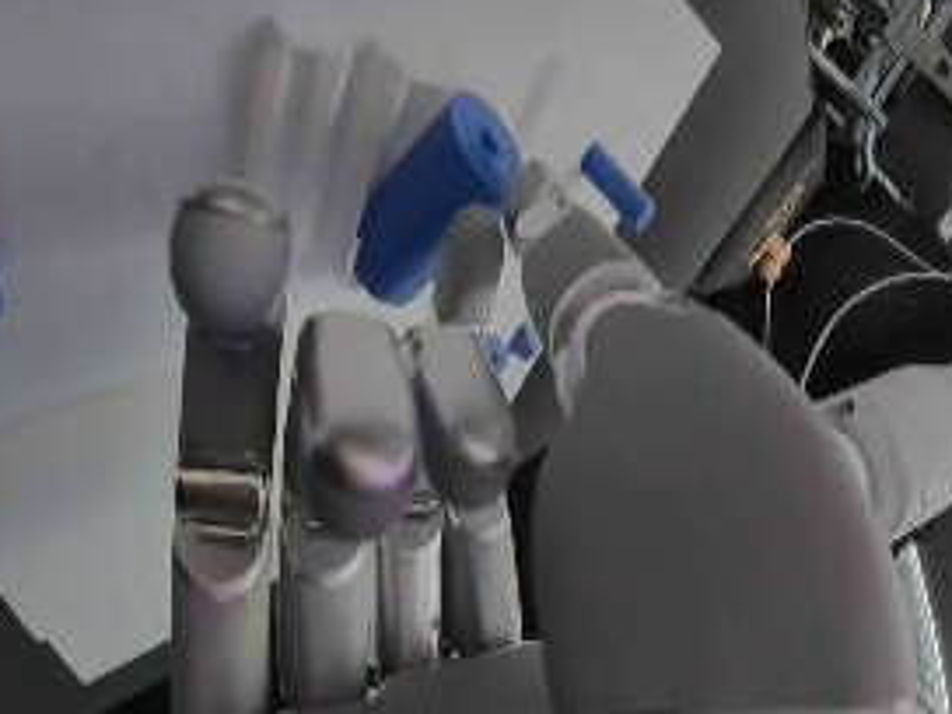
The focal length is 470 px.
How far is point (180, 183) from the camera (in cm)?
10.7
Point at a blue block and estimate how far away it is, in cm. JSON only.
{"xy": [439, 201], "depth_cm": 13.4}
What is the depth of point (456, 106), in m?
0.132
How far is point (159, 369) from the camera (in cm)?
13.5
